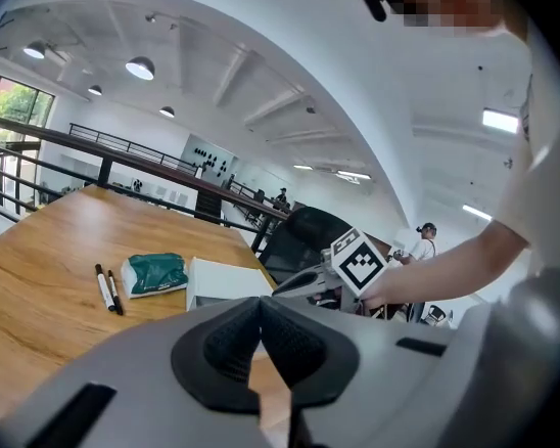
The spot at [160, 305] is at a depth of 29 centimeters.
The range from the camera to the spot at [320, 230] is 72 centimeters.
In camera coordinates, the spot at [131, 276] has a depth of 25 centimeters.
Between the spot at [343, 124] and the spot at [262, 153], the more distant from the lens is the spot at [262, 153].
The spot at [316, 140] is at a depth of 502 centimeters.
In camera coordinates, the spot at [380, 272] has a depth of 20 centimeters.
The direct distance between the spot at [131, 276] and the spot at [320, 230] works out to 71 centimeters.
